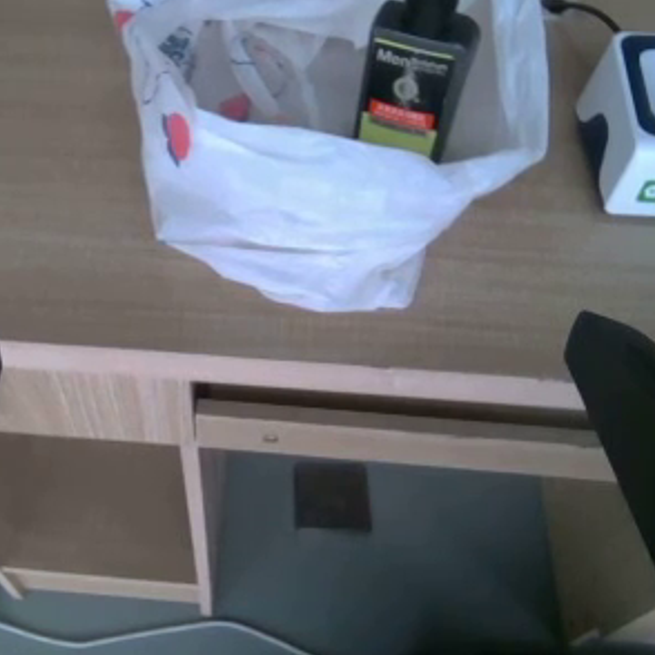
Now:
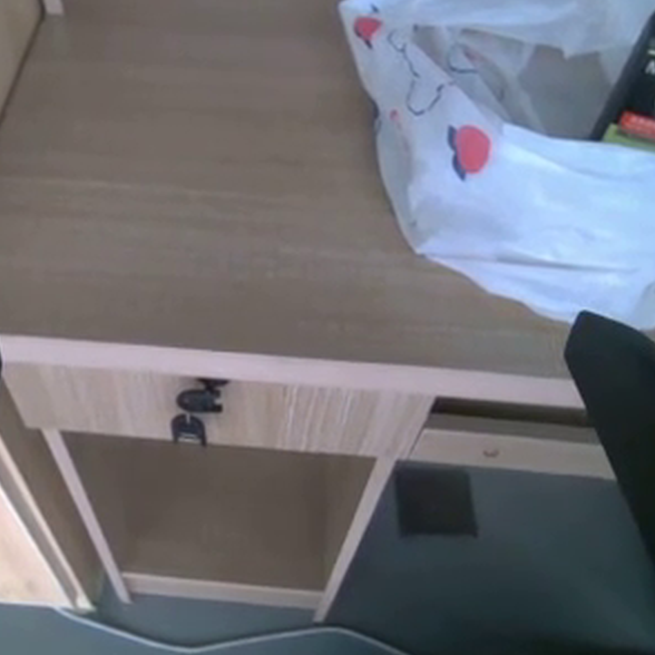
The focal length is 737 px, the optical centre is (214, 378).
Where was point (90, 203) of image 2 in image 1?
out of view
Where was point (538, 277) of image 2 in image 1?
[260, 260]
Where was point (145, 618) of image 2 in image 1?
[36, 613]
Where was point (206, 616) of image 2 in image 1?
[95, 611]
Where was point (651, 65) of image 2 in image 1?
[380, 53]
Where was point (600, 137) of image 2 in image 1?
[357, 125]
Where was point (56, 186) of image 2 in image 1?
out of view
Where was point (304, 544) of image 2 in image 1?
[184, 538]
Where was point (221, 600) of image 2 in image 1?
[112, 595]
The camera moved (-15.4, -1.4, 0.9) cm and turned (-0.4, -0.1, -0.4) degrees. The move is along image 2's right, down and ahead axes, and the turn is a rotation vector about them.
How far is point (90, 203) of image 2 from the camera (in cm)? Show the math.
In image 1: out of view, so can't triangulate
Depth ≈ 47.8 cm
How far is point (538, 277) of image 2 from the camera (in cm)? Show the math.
In image 1: (260, 260)
Lens distortion: small
Corrected for the turn = (260, 260) rotated by (0.4, 0.1, 0.4) degrees = (262, 255)
Disparity in x = 262 - 538 = -276 px
Pixels from centre = 262 - 214 = 48 px
Depth = (focal length × move right - pixels from centre × move ahead) / disparity = (737 × (-15.4) - 48 × 0.9) / (-276) = (-11349.8 - 43.2) / (-276) = -11393 / (-276) = 41.3 cm
